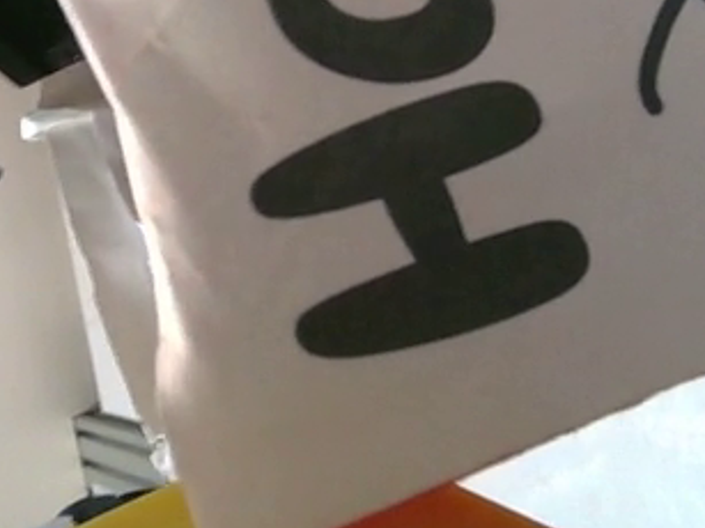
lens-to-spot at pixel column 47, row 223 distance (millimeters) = 901
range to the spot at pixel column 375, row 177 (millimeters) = 59
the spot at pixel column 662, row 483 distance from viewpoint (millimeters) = 378
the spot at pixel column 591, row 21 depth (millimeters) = 61
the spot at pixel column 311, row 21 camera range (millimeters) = 57
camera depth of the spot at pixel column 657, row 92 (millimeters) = 62
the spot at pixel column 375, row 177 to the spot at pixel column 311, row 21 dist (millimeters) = 11
